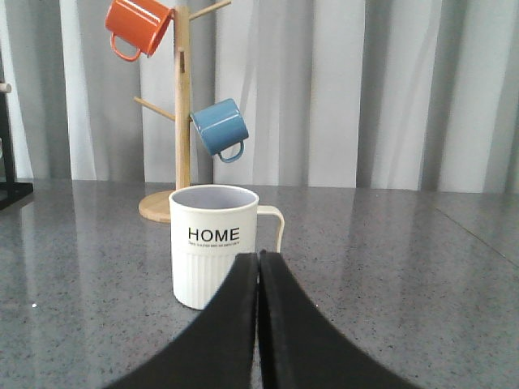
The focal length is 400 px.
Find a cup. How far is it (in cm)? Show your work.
Position in the image: (219, 123)
Edge pixels: (203, 141), (244, 123)
Span in the image = sqrt((244 - 203)^2 + (141 - 123)^2) = 45 px
Actual span: about 6.7 cm
Distance from the camera = focal length * actual span / span in the image = 400 * 6.7 / 45 = 59.6 cm
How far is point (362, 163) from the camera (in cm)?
79.3
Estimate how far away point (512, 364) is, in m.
0.311
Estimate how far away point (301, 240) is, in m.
0.527
